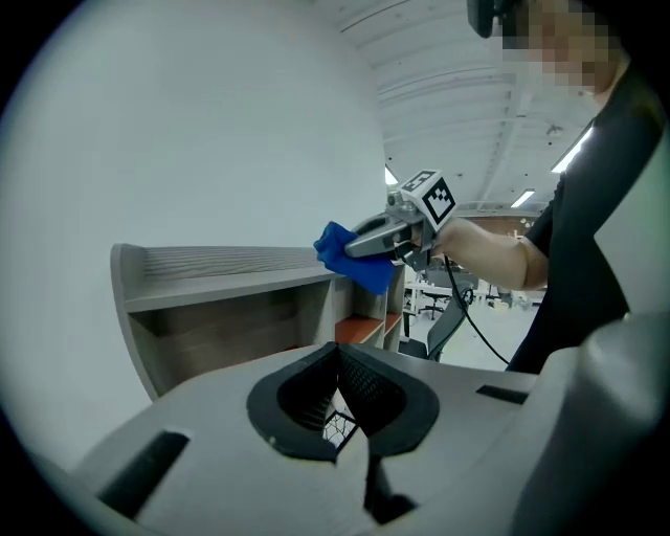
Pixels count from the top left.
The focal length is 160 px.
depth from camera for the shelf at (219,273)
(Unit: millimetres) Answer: About 248 millimetres
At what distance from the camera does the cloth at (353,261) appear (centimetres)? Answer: About 24.8 centimetres
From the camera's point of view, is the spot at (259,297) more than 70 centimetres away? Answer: No
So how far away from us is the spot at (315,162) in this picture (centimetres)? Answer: About 43.4 centimetres
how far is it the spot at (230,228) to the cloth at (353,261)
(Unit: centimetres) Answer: About 24.5 centimetres
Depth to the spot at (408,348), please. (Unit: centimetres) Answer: About 112.2 centimetres
